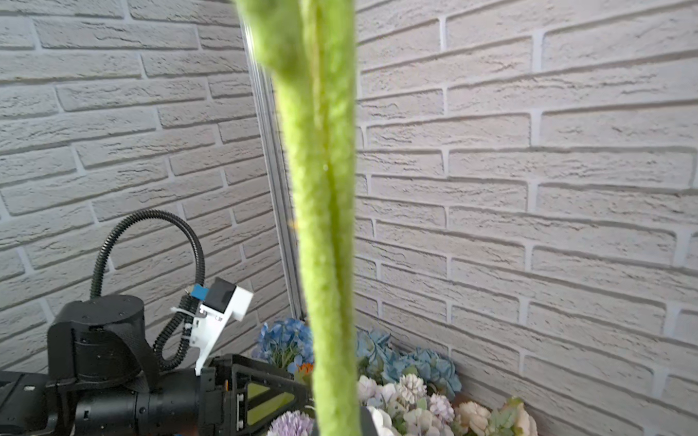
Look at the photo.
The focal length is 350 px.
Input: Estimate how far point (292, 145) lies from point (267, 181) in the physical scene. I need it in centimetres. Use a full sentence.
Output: In the real scene, point (267, 181) and point (292, 145) are separated by 89.6 centimetres, point to point.
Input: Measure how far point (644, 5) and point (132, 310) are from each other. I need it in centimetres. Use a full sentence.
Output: As the crow flies, point (644, 5) to point (132, 310) is 60.1 centimetres.
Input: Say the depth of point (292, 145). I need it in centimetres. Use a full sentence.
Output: Looking through the camera, point (292, 145) is about 5.1 centimetres away.
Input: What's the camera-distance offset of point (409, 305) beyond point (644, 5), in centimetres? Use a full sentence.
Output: The distance from the camera to point (409, 305) minus the distance to point (644, 5) comes out to 36.4 centimetres.
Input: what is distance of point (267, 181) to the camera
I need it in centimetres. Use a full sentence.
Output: The range from the camera to point (267, 181) is 91.9 centimetres.
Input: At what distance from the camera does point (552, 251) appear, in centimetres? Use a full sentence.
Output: From where the picture was taken, point (552, 251) is about 52.7 centimetres away.
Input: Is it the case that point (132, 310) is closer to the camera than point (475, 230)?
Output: yes
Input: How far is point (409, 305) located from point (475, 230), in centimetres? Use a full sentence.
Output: Point (409, 305) and point (475, 230) are 23.5 centimetres apart.
